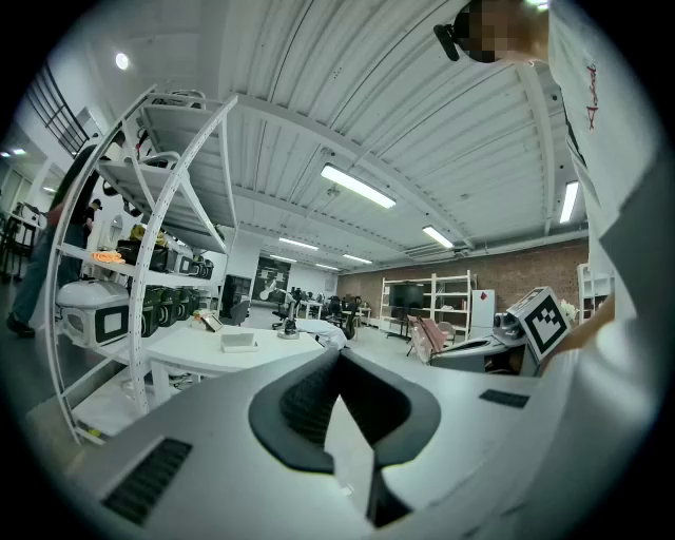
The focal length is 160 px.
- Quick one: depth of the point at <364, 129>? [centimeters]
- 146.0 cm
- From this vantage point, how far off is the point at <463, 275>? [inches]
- 145.9 in
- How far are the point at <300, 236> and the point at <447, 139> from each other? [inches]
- 175.2 in
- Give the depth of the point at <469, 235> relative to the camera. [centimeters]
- 322.2 cm
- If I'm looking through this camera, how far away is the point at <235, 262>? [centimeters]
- 473.7 cm
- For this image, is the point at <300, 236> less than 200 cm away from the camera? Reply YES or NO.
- NO
